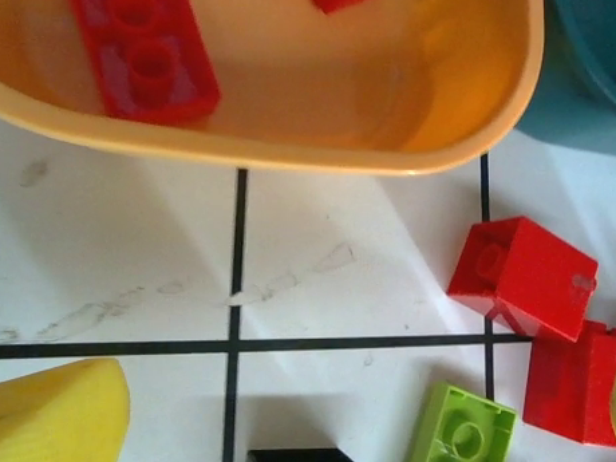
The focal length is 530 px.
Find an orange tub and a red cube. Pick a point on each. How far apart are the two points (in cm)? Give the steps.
Orange tub: at (336, 151), depth ≈ 12.4 cm
Red cube: at (524, 276), depth ≈ 18.3 cm
Difference in the image plane ≈ 7.3 cm
Depth difference = 18.3 - 12.4 = 5.9 cm
Total distance = √(difference in the image plane² + depth difference²) = √(7.3² + 5.9²) = 9.4 cm
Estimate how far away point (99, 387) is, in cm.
8.5
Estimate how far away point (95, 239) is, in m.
0.162
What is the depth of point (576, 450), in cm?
21.7
